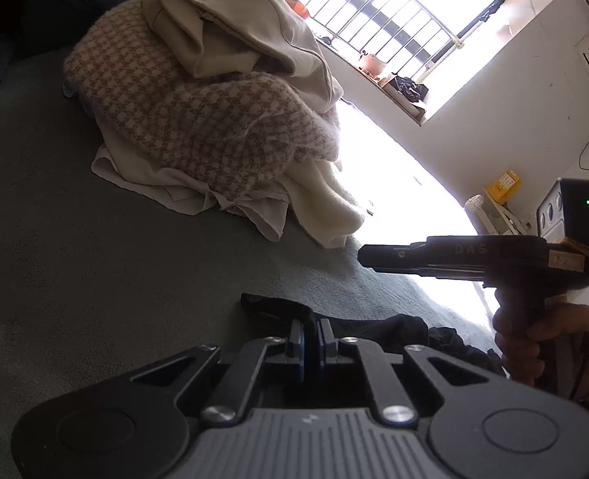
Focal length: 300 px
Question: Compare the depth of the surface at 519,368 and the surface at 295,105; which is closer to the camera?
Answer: The surface at 519,368.

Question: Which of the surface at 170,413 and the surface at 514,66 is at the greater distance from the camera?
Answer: The surface at 514,66.

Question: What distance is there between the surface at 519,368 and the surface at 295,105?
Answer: Around 295 millimetres.

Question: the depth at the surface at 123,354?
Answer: Around 159 millimetres.

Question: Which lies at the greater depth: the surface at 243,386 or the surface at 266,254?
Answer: The surface at 266,254.

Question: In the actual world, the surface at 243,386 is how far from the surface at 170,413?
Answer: Around 20 millimetres.

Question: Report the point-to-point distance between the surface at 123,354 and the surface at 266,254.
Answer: Around 178 millimetres.

